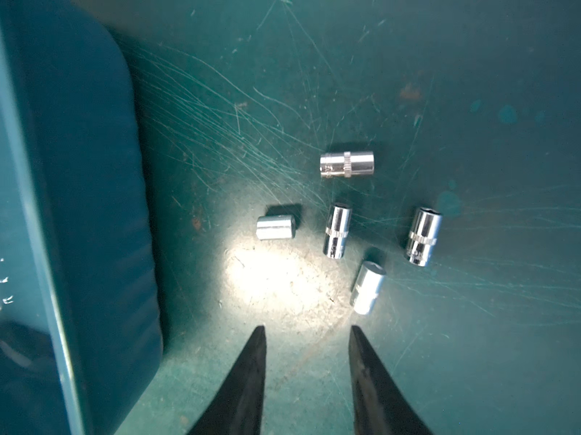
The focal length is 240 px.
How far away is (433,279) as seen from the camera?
0.431 ft

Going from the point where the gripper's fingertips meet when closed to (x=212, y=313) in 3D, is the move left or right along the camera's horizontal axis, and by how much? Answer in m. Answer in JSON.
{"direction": "left", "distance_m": 0.055}

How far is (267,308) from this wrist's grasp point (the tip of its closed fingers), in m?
0.06

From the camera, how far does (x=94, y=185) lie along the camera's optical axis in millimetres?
109

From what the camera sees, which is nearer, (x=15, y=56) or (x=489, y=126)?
(x=15, y=56)

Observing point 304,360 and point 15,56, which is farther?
point 304,360

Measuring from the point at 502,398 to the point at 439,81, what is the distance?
16.8 centimetres

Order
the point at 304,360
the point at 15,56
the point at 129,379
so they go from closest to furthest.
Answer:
the point at 15,56 < the point at 129,379 < the point at 304,360

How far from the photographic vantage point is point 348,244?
13.6 centimetres

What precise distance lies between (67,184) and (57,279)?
33 mm

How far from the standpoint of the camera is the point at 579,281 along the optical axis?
117 millimetres

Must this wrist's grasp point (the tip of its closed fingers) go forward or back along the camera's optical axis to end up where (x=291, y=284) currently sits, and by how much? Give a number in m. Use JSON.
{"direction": "forward", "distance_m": 0.052}

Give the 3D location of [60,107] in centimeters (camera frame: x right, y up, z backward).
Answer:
(-8.5, 3.8, -9.3)

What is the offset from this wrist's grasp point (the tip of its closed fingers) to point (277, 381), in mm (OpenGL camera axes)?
(-13, -54, -69)

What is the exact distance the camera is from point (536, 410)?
13.6 centimetres

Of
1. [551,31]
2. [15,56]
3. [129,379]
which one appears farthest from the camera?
[129,379]

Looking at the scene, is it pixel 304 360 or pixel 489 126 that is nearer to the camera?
pixel 489 126

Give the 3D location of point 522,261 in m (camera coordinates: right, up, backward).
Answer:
(0.119, -0.021, -0.121)

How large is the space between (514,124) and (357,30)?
0.09 m

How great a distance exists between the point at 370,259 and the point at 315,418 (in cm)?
11.2

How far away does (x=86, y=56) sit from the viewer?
105mm

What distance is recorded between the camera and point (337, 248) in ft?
0.42

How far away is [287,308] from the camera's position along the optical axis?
15.2cm

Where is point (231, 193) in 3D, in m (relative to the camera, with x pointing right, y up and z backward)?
(-0.034, 0.014, -0.143)

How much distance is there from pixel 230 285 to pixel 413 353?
0.12m

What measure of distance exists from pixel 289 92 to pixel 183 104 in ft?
0.20

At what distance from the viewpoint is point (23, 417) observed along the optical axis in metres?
0.17
